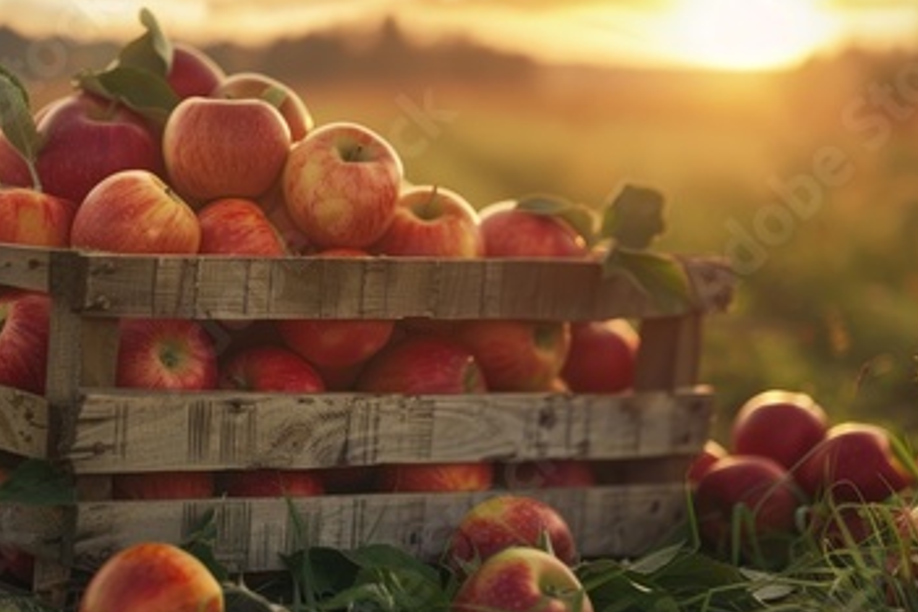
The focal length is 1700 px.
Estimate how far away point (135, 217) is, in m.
3.088
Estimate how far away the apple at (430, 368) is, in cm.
342.8
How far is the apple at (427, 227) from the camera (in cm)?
351.2
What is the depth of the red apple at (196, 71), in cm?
371.5
